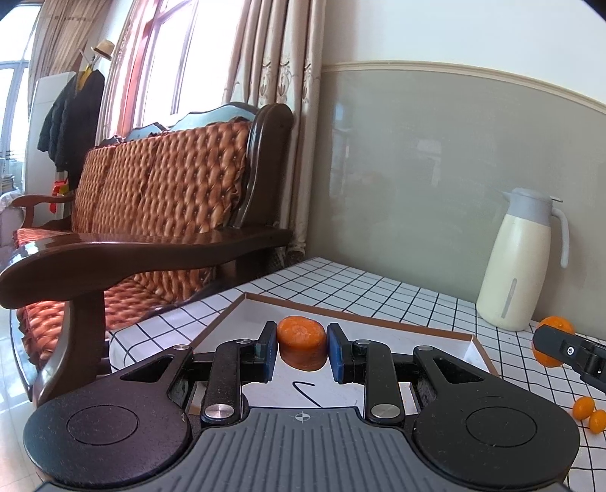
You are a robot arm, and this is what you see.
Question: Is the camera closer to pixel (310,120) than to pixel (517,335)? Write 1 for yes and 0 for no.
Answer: 0

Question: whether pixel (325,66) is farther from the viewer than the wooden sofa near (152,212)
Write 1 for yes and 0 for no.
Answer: 0

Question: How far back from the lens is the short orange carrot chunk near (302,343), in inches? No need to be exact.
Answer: 5

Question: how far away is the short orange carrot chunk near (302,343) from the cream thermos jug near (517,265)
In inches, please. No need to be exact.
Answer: 19

